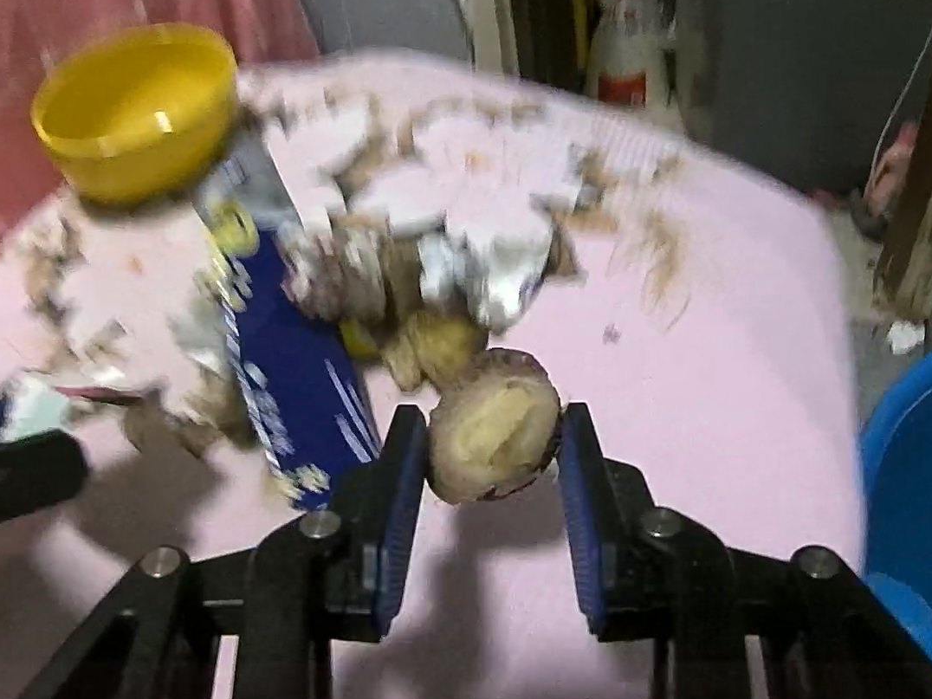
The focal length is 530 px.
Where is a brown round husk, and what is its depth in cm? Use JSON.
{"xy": [492, 438], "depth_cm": 11.1}
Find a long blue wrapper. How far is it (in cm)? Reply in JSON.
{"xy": [293, 373], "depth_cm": 16.3}
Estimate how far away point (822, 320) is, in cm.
20.3
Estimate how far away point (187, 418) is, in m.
0.17
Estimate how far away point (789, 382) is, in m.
0.17
